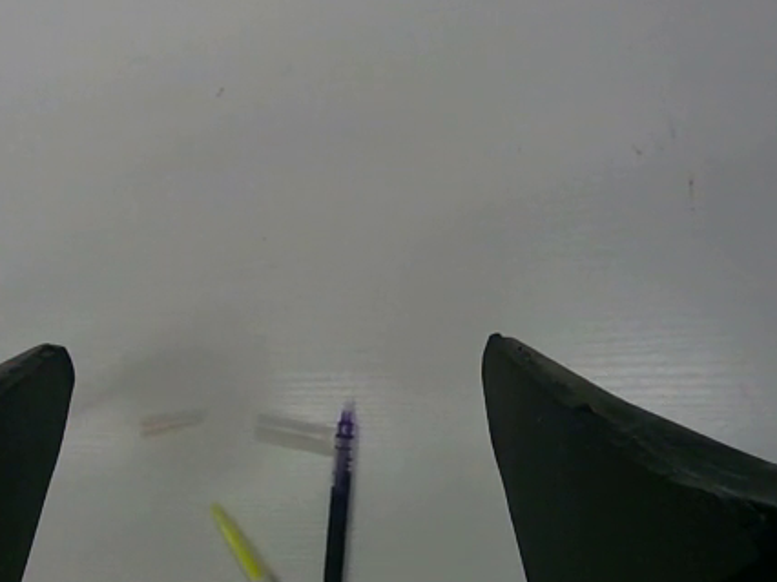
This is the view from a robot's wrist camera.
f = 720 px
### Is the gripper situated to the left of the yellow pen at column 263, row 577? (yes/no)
No

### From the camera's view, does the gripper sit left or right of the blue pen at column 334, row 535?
Left

